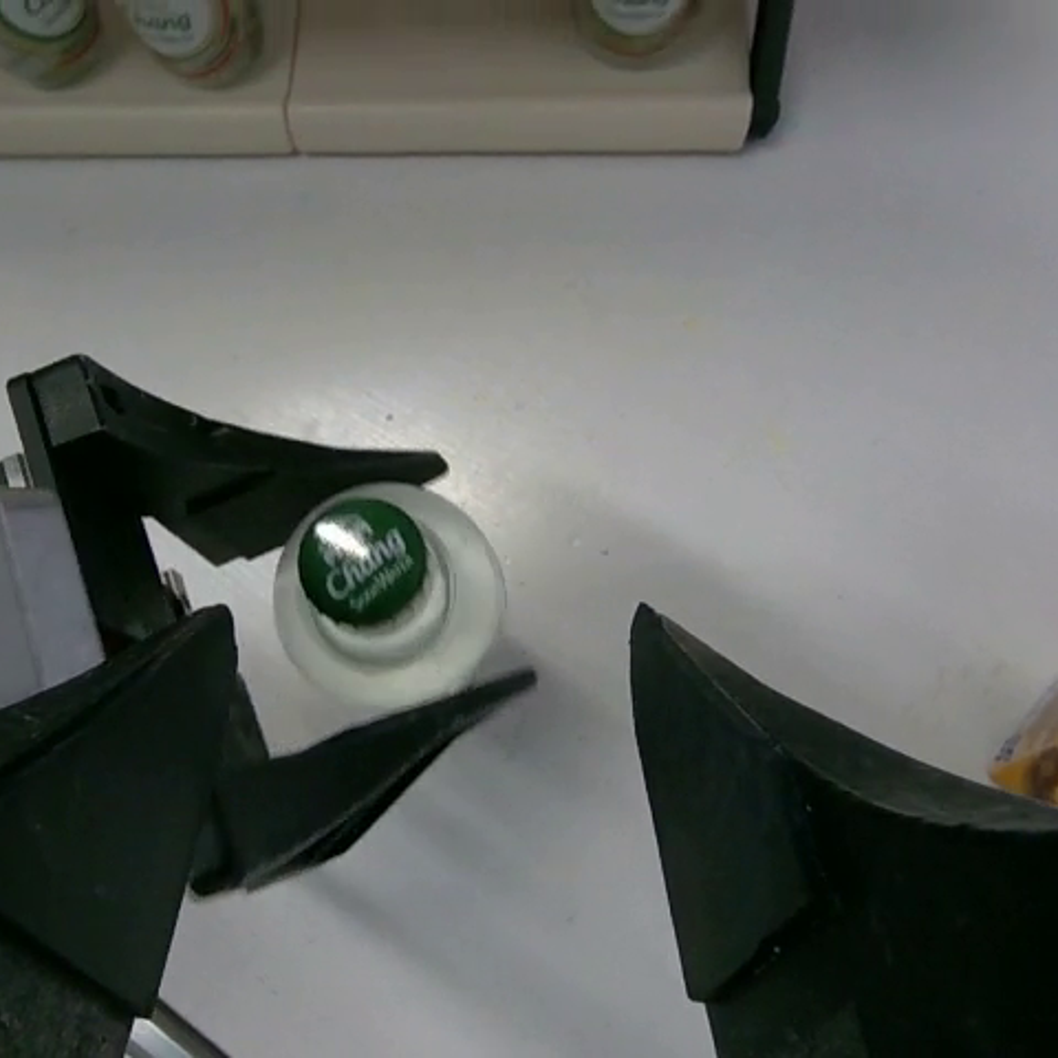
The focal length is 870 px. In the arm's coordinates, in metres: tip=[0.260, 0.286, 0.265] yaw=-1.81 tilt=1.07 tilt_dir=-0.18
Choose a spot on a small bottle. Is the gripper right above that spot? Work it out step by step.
Small bottle: pixel (208, 42)
Where the gripper would land: (472, 650)
Offset right in the image: about -0.139 m
Offset up in the image: about 0.293 m
Image right, in the arm's axes = (cos(yaw), sin(yaw)) = (cos(-1.81), sin(-1.81)) = (-0.237, -0.972)
Image up, in the arm's axes = (-sin(yaw), cos(yaw)) = (0.972, -0.237)
Move = offset right * image right + offset up * image up = -0.139 * (-0.237, -0.972) + 0.293 * (0.972, -0.237) = (0.318, 0.066) m
New position = tip + move = (0.260, 0.286) + (0.318, 0.066) = (0.578, 0.352) m
Length of the move = sqrt(0.318^2 + 0.066^2) = 0.325 m
Lined up (within 0.02 m)? 0.325 >= 0.02, so no
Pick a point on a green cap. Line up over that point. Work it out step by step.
Green cap: pixel (364, 549)
Where the gripper would land: (472, 650)
Offset right in the image: about -0.017 m
Offset up in the image: about 0.019 m
Image right, in the arm's axes = (cos(yaw), sin(yaw)) = (cos(-1.81), sin(-1.81)) = (-0.237, -0.972)
Image up, in the arm's axes = (-sin(yaw), cos(yaw)) = (0.972, -0.237)
Move = offset right * image right + offset up * image up = -0.017 * (-0.237, -0.972) + 0.019 * (0.972, -0.237) = (0.022, 0.012) m
New position = tip + move = (0.260, 0.286) + (0.022, 0.012) = (0.282, 0.298) m
Length of the move = sqrt(0.022^2 + 0.012^2) = 0.025 m
Lined up already (within 0.02 m)? 0.025 >= 0.02, so no
